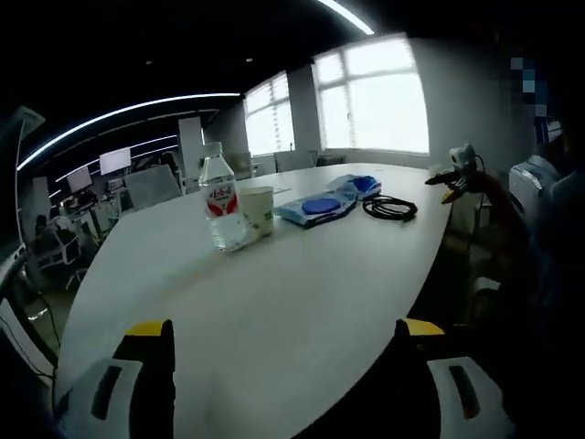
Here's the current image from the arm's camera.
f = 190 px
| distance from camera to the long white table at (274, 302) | 8 inches |
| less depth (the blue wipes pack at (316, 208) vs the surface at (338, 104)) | the blue wipes pack at (316, 208) |
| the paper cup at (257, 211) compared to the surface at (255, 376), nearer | the surface at (255, 376) |
